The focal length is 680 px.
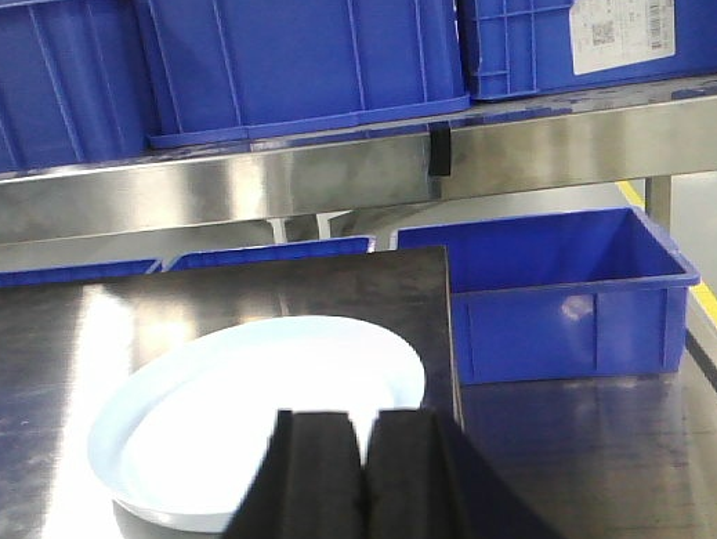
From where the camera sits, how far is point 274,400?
40.1 centimetres

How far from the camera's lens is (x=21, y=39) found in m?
0.644

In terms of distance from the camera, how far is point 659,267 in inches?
43.88

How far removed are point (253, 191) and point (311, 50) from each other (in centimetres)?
24.4

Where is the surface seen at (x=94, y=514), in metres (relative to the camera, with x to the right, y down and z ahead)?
(-0.129, 0.120, 0.335)

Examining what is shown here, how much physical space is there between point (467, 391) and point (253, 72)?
0.632 m

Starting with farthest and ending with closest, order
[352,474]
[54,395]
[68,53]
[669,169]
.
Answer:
1. [68,53]
2. [669,169]
3. [54,395]
4. [352,474]

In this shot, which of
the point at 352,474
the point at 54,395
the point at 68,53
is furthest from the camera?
the point at 68,53

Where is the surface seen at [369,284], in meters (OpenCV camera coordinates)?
(0.009, 0.012, 0.546)

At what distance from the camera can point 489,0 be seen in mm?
744

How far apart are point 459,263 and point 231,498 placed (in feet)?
3.400

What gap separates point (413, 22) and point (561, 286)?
0.481 meters

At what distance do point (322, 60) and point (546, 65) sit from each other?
247 mm

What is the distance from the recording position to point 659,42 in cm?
69.7

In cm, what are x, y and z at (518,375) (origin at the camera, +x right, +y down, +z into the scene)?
(25.8, 17.1, 110.1)

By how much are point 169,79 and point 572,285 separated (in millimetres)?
643

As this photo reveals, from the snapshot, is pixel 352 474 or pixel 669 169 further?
pixel 669 169

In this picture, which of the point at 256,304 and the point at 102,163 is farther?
the point at 102,163

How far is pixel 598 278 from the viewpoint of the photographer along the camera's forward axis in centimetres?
132.1

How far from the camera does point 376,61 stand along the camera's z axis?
29.96 inches

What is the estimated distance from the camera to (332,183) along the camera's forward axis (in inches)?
22.98

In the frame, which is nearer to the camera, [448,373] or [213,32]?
[448,373]

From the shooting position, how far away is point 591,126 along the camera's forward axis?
542mm
